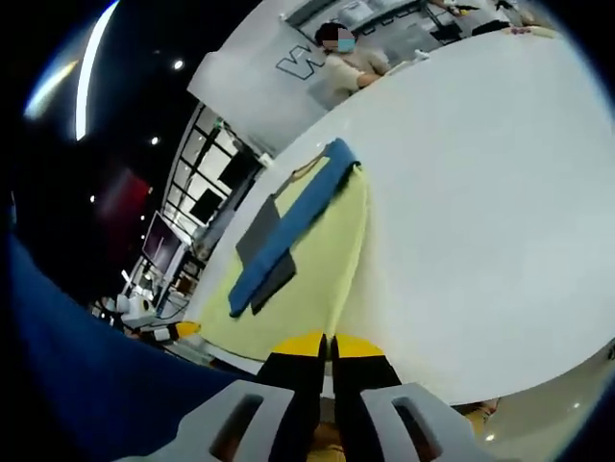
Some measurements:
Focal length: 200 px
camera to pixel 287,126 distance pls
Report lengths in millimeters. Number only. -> 2577
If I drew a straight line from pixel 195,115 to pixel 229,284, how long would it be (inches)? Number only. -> 169.5
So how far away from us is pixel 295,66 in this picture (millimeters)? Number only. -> 2008
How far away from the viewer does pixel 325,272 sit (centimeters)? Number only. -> 19.2
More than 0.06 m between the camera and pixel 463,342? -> Yes
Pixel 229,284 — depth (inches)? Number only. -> 15.4
